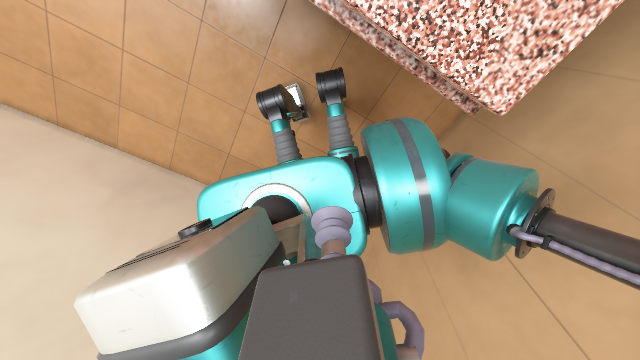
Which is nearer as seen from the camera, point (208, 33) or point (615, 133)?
point (615, 133)

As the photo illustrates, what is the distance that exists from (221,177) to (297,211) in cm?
134.5

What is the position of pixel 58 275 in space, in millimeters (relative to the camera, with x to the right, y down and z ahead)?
(-969, 354, 831)

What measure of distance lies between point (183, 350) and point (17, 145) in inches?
68.09

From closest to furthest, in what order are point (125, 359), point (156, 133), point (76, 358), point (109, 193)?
1. point (125, 359)
2. point (76, 358)
3. point (109, 193)
4. point (156, 133)

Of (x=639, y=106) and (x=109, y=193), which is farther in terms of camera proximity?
(x=109, y=193)

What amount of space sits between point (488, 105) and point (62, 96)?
6.084 feet

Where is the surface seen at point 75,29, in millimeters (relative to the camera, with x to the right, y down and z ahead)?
(-1109, -682, 1016)

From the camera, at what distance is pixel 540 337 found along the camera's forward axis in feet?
2.04

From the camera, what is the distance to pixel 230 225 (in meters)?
0.15

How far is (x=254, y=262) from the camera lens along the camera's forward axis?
15.1 centimetres

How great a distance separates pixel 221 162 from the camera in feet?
4.62

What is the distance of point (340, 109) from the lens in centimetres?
71.8

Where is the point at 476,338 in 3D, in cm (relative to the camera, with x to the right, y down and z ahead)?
(52.4, 53.1, 75.1)

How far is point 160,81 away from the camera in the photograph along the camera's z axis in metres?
1.14

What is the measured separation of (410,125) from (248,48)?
1.07 metres

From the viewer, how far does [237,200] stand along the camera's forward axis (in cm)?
30.2

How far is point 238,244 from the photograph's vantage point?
0.14m

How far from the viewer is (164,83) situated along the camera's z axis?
114.6cm

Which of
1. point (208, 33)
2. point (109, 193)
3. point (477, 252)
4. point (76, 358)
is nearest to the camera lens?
point (477, 252)

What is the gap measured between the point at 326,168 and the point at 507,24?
1.027 ft

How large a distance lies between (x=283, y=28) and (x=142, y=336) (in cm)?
118.2

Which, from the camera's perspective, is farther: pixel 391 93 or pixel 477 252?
pixel 391 93
